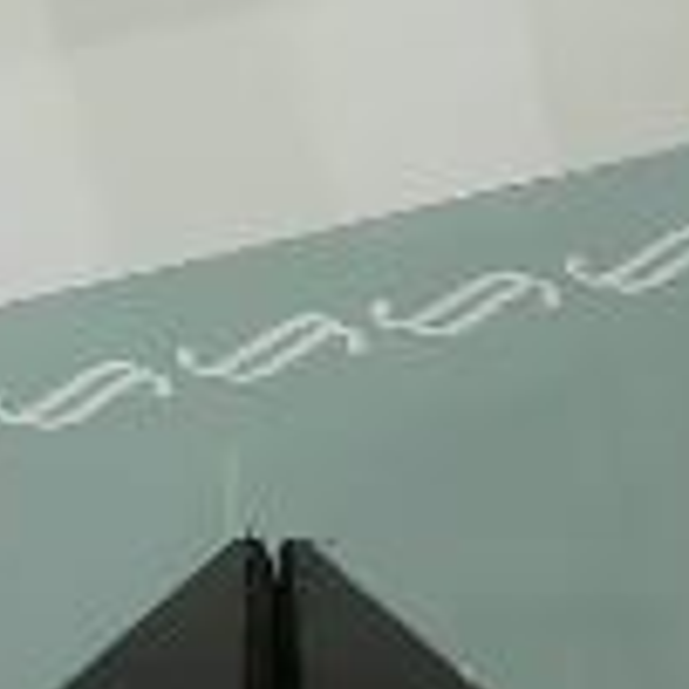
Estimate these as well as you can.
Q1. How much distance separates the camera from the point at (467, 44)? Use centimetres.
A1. 27.2

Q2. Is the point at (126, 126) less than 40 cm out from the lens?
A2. Yes

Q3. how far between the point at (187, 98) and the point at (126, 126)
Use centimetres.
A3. 1.1

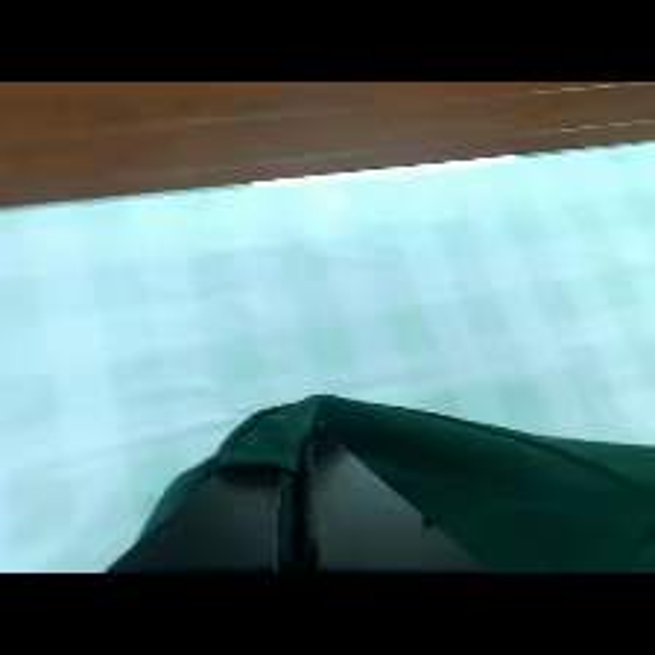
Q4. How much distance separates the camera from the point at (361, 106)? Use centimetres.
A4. 64.4

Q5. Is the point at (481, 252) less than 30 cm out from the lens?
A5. No

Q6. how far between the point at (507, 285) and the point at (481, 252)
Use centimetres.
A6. 3.7

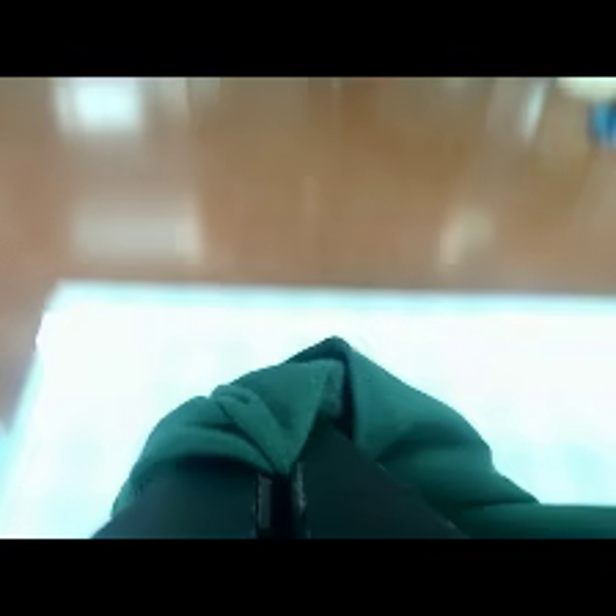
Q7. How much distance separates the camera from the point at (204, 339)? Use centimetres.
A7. 77.8

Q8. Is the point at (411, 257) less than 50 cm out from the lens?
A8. No

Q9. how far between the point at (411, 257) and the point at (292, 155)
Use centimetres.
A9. 26.5

